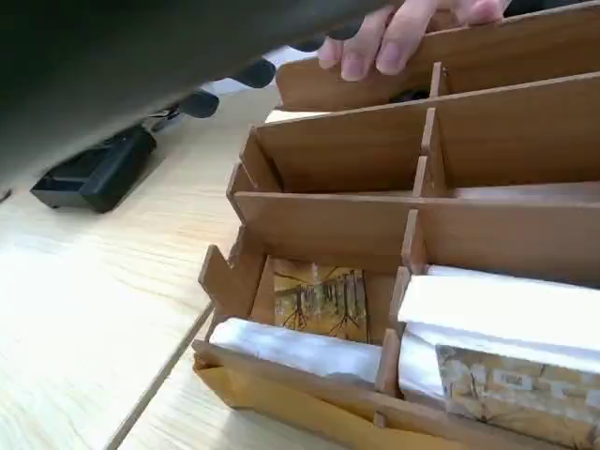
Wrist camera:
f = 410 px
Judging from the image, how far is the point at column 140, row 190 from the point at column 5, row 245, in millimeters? Estimated: 228 millimeters.
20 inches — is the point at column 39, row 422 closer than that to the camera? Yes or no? yes
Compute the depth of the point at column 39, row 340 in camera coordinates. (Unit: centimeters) 35.5 centimeters or so.
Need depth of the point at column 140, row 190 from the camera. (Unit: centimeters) Roughly 52.4 centimeters from the viewpoint.
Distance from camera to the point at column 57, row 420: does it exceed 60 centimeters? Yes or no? no
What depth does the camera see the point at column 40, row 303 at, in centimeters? Close to 40.4 centimeters.
